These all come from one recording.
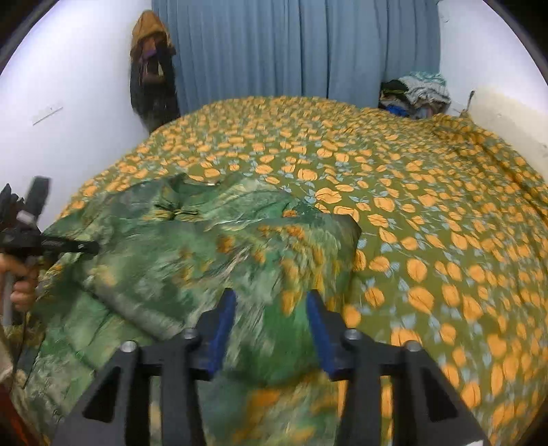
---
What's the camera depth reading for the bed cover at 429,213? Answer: approximately 36.0 centimetres
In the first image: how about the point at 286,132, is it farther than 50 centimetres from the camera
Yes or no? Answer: yes
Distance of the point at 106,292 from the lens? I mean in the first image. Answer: approximately 19.5 centimetres
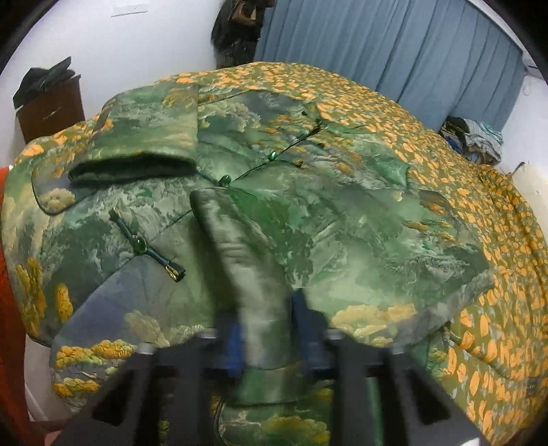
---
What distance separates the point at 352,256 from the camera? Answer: approximately 13.9 centimetres
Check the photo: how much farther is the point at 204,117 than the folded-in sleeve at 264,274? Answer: approximately 18.7 centimetres
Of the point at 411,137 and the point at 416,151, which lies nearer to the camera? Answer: the point at 416,151
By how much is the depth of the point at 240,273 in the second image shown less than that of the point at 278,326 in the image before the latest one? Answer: 6.3 centimetres
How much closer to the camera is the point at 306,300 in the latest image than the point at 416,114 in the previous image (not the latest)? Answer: 135.5 centimetres
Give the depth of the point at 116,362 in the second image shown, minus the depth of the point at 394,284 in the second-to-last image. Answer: -16.7 centimetres
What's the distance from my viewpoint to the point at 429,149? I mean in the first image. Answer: approximately 65.1 centimetres
